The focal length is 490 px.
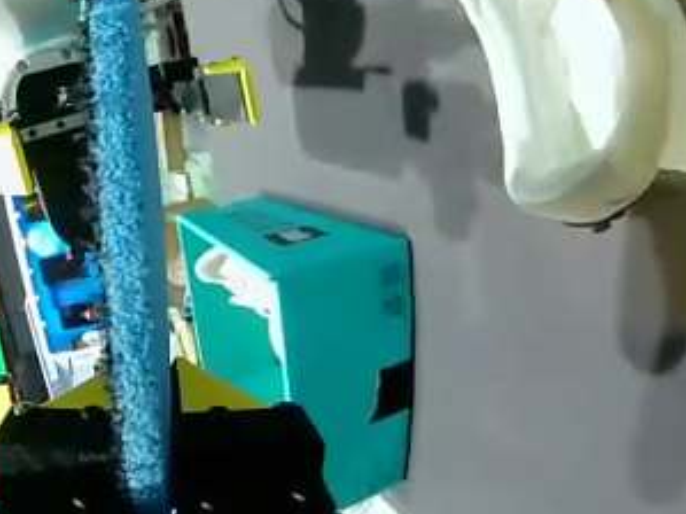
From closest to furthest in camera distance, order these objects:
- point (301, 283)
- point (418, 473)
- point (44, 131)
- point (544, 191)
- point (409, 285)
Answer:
point (544, 191), point (44, 131), point (301, 283), point (409, 285), point (418, 473)

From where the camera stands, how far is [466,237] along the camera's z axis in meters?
0.39

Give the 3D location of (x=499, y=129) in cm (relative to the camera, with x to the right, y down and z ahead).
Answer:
(11.6, -8.3, 32.8)

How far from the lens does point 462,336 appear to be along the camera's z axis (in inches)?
16.53

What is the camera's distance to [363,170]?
0.49m

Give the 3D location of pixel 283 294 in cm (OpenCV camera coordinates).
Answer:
(-4.8, 3.1, 39.4)

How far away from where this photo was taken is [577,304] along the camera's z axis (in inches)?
11.98

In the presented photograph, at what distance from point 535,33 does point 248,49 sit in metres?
0.54

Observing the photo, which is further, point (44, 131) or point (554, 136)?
point (44, 131)

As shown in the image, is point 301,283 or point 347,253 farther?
point 347,253

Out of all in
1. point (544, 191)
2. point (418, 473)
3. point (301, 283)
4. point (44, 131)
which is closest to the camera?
point (544, 191)

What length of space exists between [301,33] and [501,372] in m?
0.41

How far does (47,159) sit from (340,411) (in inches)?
13.67

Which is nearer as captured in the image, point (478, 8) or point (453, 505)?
point (478, 8)

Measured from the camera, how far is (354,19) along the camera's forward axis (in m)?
0.42

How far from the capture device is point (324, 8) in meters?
0.46

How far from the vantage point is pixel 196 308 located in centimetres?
72.5

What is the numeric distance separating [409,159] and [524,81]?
0.23 m

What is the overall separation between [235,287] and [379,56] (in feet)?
1.10

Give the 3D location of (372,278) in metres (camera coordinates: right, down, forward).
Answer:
(0.027, 0.020, 0.440)

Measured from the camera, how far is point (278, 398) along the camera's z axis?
0.72 m

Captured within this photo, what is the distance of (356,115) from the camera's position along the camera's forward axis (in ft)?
1.55

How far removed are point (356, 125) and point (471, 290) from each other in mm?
201
